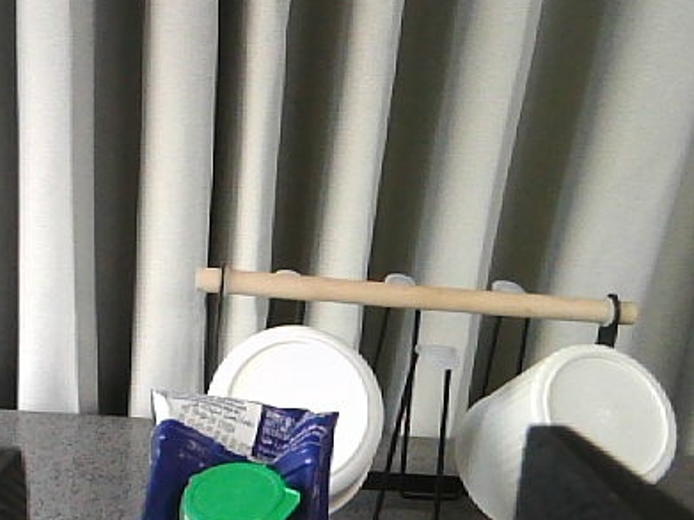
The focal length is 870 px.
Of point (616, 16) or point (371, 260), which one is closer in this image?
point (616, 16)

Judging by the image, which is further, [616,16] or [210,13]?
[616,16]

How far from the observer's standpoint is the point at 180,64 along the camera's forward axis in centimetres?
54.6

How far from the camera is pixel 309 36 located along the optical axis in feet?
1.870

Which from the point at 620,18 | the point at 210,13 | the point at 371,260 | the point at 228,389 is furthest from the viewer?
the point at 371,260

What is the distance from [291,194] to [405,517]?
0.230 meters

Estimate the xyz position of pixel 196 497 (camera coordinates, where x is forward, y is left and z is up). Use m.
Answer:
(0.252, 0.044, -0.070)

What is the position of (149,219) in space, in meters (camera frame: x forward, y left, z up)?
(0.590, 0.135, 0.028)

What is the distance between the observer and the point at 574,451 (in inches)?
3.92

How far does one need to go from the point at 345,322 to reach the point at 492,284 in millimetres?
117

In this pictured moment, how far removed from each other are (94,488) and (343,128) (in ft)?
0.948

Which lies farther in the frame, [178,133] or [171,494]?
[178,133]

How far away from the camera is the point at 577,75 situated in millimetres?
617

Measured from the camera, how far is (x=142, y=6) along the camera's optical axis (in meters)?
0.575

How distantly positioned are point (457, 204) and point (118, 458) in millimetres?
295

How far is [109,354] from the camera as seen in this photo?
2.147ft

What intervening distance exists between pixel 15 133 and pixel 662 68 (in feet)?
1.454

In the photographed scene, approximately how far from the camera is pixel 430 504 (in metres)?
0.585

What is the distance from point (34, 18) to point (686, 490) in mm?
567

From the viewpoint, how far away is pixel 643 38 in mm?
579

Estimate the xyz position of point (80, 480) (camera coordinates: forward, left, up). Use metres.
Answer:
(0.570, 0.178, -0.147)

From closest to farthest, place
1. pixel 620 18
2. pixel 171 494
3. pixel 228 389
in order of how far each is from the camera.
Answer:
pixel 171 494, pixel 228 389, pixel 620 18

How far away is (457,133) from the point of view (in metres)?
0.591
